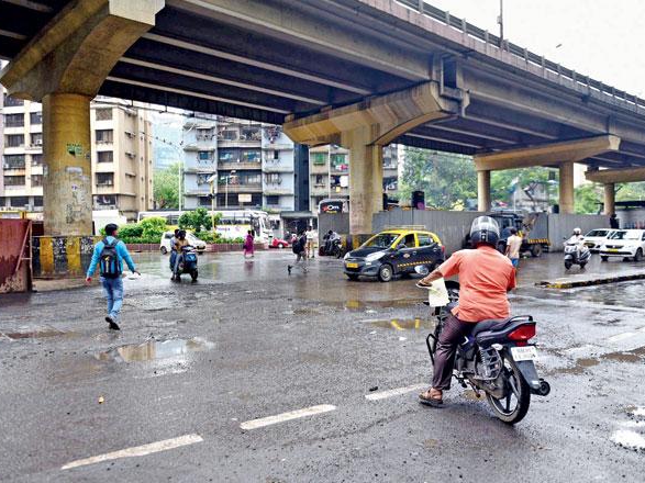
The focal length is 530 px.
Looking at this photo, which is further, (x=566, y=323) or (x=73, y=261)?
(x=73, y=261)

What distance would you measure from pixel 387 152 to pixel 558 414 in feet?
228

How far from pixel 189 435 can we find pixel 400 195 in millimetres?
69471

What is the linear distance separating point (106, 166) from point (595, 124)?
52283mm

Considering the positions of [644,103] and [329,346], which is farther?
[644,103]

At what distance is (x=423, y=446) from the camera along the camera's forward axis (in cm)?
392

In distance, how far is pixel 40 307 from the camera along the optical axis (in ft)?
37.2

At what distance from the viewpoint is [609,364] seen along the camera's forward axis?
20.8 feet

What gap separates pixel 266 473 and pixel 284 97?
81.7 ft

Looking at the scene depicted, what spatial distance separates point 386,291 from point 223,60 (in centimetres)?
1248

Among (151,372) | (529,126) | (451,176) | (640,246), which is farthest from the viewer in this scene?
(451,176)

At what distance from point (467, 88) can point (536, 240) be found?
32.3 ft

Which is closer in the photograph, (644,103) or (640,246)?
(640,246)

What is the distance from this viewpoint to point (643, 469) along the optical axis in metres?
3.50

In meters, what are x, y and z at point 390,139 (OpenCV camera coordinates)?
(3.68, -5.48, 28.61)

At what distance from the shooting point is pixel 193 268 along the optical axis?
17025 mm

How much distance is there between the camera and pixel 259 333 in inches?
331

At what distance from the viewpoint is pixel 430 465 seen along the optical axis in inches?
141

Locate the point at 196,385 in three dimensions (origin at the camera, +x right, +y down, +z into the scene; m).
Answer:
(-1.30, 1.49, 5.53)

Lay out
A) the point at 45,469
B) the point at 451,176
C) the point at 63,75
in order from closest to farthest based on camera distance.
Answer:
the point at 45,469 < the point at 63,75 < the point at 451,176

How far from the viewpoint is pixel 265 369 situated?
20.3ft

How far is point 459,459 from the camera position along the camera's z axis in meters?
3.69

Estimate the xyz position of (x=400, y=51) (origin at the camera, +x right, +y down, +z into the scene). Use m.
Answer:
(3.28, -8.01, 22.27)
